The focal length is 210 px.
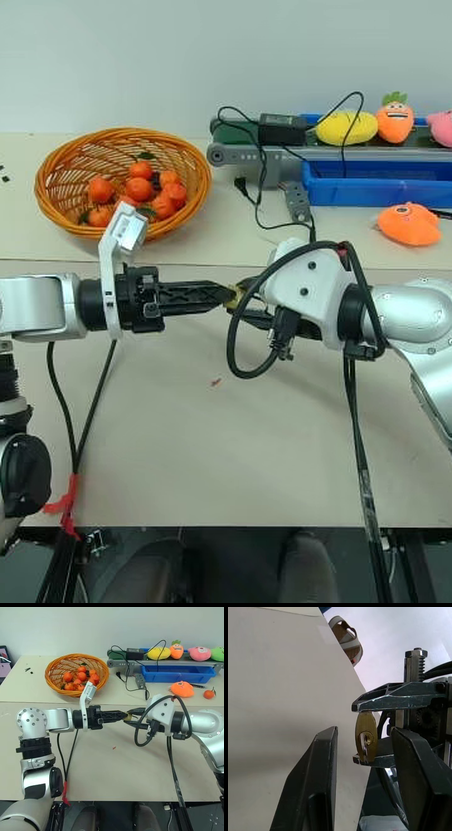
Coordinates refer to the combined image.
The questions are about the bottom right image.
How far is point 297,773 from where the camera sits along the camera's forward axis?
0.227 feet

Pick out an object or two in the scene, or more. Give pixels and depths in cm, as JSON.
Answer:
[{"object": "key", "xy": [367, 742], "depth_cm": 10.6}]

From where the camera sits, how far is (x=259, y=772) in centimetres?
22.0

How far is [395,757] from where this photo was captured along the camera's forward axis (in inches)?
4.03

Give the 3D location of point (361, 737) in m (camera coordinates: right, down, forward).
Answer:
(0.011, 0.010, 0.105)

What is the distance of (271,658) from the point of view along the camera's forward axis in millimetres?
330

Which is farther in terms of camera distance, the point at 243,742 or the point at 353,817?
the point at 353,817

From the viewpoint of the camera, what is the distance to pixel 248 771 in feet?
0.690

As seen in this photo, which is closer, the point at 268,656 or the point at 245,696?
the point at 245,696

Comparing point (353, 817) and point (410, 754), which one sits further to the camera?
point (353, 817)

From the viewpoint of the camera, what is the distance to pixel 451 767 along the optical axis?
0.143 m

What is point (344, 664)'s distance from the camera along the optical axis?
0.617 meters

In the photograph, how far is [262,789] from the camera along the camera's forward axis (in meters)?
0.214

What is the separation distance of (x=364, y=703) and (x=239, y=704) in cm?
18.4

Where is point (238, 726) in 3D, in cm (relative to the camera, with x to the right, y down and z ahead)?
(-10.9, 0.8, 22.3)

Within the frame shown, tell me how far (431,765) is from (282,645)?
1.199 feet

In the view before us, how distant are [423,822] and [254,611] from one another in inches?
15.43

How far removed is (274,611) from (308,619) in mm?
150
